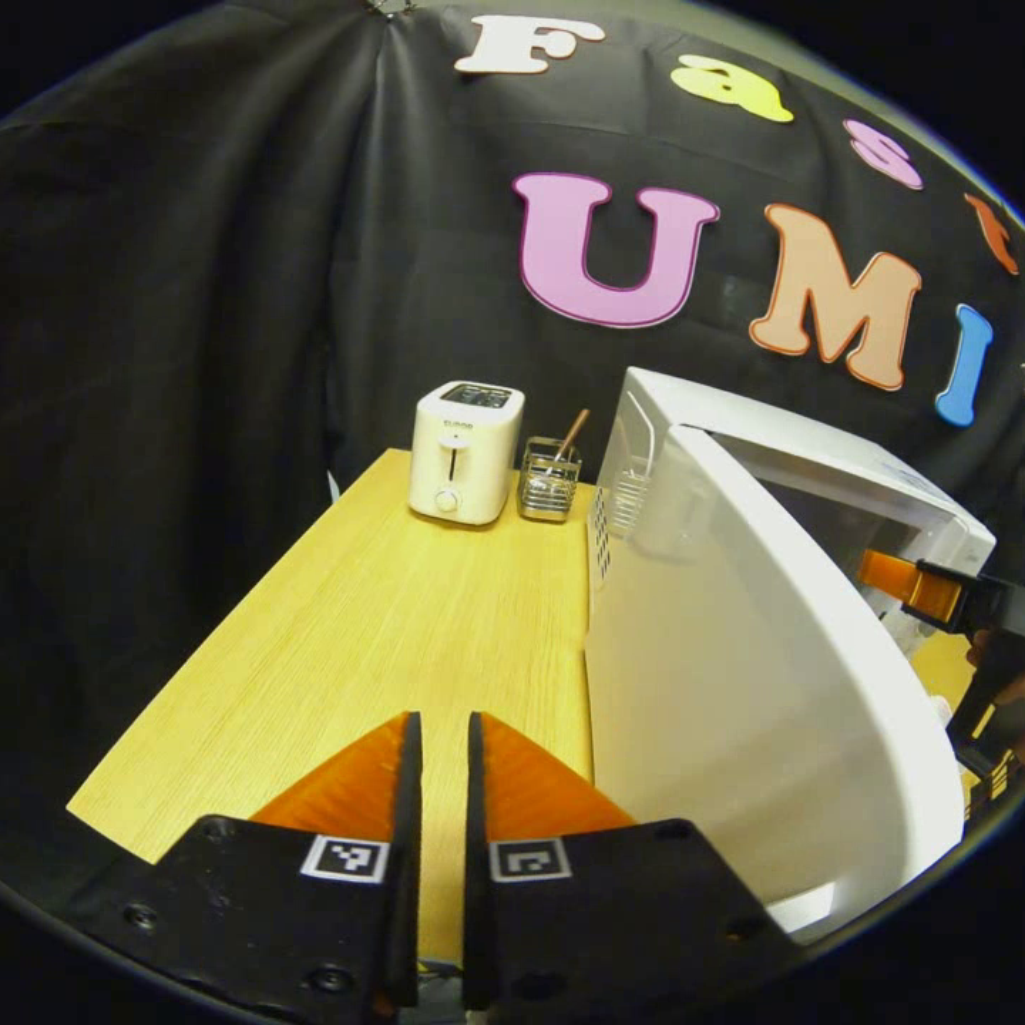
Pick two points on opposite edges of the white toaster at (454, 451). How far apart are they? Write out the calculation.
Actual size ~ 12.4 cm
Endpoints: (412, 444), (512, 461)
Size in pixels = sqrt((512 - 412)**2 + (461 - 444)**2) = 101 px
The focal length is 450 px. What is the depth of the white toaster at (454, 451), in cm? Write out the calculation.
Depth = focal length * actual size / size in pixels = 450 * 12.4 / 101 = 55.2 cm
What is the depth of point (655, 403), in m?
0.340
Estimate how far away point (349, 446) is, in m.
0.805
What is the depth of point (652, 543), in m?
0.284
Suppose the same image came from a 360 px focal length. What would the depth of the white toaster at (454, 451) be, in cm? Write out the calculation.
Depth = focal length * actual size / size in pixels = 360 * 12.4 / 101 = 44.2 cm
